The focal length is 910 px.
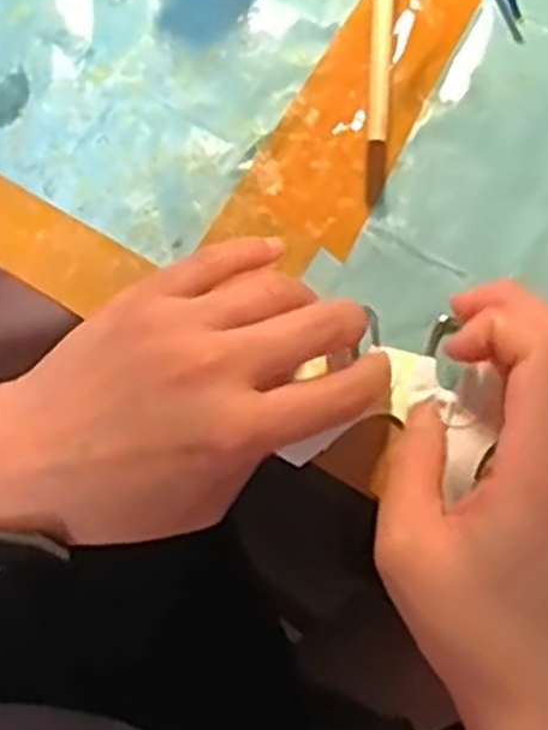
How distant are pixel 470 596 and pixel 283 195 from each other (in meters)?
0.170

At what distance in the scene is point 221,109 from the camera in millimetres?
378

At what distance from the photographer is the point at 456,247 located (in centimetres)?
37.4

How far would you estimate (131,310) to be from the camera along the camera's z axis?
0.322m

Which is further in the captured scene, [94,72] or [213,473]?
[94,72]

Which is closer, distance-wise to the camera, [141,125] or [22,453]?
[22,453]

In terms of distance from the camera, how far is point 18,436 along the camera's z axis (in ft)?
1.020

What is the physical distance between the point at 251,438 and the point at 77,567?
0.273m

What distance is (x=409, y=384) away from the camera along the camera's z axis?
36.3cm

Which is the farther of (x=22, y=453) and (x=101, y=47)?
(x=101, y=47)

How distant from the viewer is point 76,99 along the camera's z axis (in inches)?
14.70

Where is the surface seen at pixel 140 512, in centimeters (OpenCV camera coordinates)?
(-4.6, 4.9, 31.7)

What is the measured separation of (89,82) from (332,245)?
125 millimetres

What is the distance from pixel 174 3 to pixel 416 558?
245 mm

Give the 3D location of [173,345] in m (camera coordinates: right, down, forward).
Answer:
(-0.034, -0.007, 0.312)

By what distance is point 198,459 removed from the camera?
30.7 centimetres

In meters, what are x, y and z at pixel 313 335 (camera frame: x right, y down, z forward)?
(0.013, -0.011, 0.316)

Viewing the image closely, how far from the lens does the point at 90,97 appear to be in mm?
372

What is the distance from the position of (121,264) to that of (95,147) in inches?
2.05

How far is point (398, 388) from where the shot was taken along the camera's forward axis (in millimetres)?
364

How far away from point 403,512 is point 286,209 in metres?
0.133
